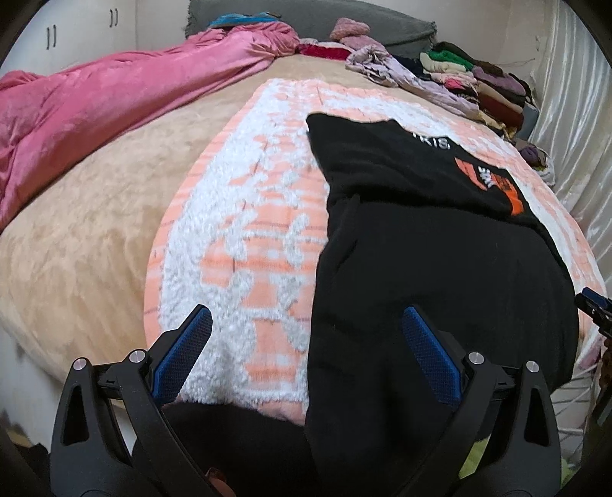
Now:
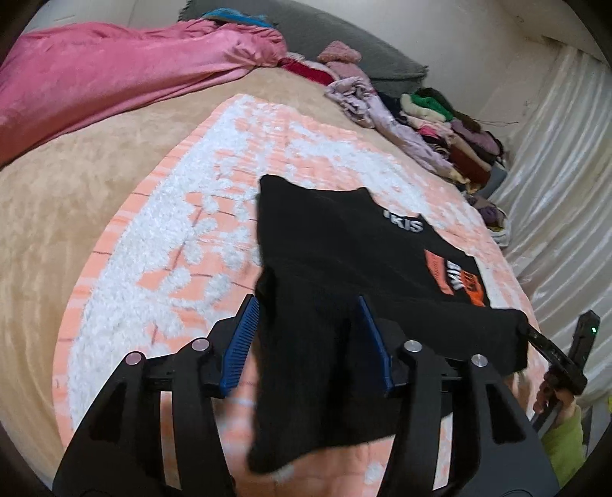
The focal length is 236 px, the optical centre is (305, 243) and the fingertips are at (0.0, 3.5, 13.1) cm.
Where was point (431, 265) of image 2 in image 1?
[463, 168]
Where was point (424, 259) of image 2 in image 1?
[456, 164]
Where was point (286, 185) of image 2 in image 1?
[327, 118]
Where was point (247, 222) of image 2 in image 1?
[303, 146]
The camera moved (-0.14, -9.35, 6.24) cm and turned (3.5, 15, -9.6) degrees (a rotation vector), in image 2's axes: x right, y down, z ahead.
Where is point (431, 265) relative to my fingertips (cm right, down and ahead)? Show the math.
Match in image 1: (463, 168)
Lens distortion: too large to triangulate
Depth ≈ 29.7 cm
Right of the camera ≈ 17.7 cm
Down from the camera ≈ 3.1 cm
From the fingertips = (right, down, depth) - fingertips = (17.7, 3.1, 29.7) - (0.0, 3.5, 13.1) = (17.7, -0.4, 16.6) cm
Between the fingers? no
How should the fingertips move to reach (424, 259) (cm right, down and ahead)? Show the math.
Match in image 1: (456, 164)
Lens distortion: too large to triangulate
Depth ≈ 29.3 cm
Right of the camera ≈ 16.3 cm
Down from the camera ≈ 2.2 cm
From the fingertips = (right, down, depth) - fingertips = (16.3, 2.2, 29.3) - (0.0, 3.5, 13.1) = (16.3, -1.3, 16.2) cm
Between the fingers? no
